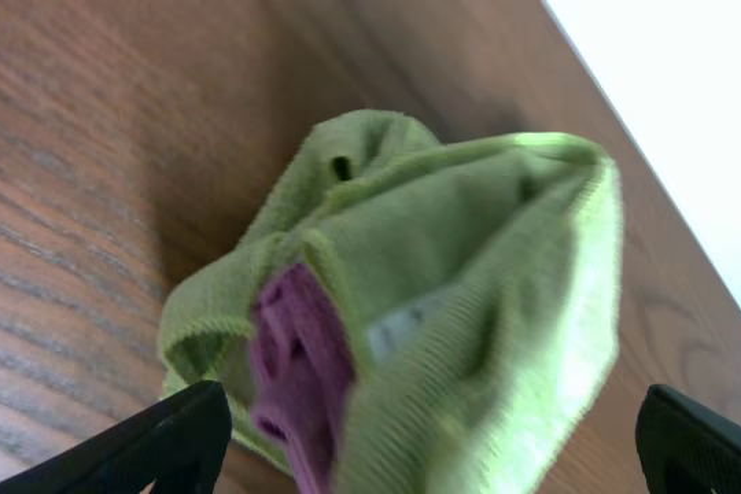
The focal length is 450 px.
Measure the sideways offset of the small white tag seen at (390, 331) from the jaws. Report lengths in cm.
1.1 cm left
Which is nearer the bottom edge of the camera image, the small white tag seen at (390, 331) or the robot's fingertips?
the robot's fingertips
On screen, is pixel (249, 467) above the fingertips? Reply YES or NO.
NO
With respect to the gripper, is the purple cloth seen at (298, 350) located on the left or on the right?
left
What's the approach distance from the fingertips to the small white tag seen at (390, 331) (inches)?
about 1.5 in
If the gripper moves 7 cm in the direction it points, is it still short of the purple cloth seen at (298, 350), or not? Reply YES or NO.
NO
